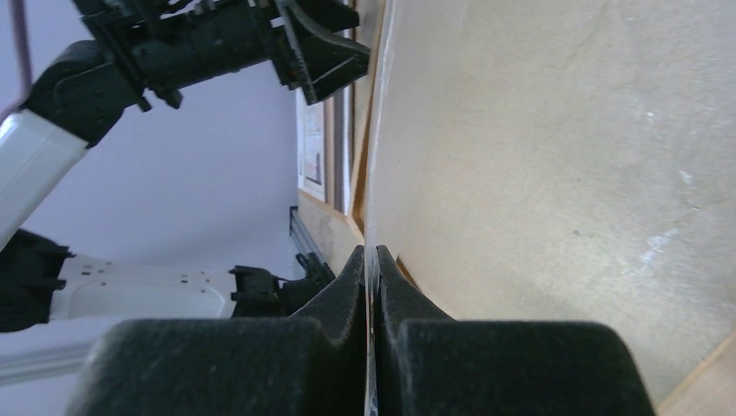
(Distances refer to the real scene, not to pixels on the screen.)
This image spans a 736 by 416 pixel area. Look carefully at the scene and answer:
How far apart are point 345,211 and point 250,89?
374 mm

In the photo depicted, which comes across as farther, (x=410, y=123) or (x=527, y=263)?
(x=410, y=123)

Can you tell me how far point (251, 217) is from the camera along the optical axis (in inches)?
32.06

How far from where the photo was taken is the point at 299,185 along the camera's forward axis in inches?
29.62

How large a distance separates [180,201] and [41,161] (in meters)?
0.433

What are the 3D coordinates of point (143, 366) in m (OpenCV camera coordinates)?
(-0.020, 0.013, 0.032)

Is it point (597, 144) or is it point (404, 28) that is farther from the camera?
point (404, 28)

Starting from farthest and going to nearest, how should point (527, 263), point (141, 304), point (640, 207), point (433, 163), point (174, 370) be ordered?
point (141, 304), point (433, 163), point (527, 263), point (640, 207), point (174, 370)

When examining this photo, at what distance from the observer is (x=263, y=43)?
12.47 inches

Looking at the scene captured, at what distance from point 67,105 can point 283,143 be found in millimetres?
478

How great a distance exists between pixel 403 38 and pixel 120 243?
69.3 centimetres

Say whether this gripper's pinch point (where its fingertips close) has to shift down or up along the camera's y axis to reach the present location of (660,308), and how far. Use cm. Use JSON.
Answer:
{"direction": "down", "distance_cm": 2.3}

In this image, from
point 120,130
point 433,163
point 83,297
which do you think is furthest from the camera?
point 120,130

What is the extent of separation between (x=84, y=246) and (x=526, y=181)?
0.811 meters

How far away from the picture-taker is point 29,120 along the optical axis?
0.303 meters

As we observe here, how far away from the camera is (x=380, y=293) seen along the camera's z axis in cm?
9.4

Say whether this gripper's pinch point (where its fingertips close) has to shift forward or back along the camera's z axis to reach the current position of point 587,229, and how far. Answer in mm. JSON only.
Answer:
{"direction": "forward", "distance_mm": 27}

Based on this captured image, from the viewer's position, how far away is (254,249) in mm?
846

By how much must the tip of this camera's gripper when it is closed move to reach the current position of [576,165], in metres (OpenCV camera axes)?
(0.098, -0.039, 0.030)

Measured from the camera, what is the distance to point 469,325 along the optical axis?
0.034 metres

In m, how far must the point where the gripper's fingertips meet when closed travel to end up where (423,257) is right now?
0.176

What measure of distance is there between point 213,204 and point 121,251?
0.643 feet

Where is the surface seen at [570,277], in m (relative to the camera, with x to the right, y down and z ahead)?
(0.097, 0.031, 0.186)

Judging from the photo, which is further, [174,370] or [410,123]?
[410,123]

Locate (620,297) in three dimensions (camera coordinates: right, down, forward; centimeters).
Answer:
(10.7, 3.7, 16.4)

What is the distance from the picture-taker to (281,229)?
85.3cm

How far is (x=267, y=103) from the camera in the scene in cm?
73.3
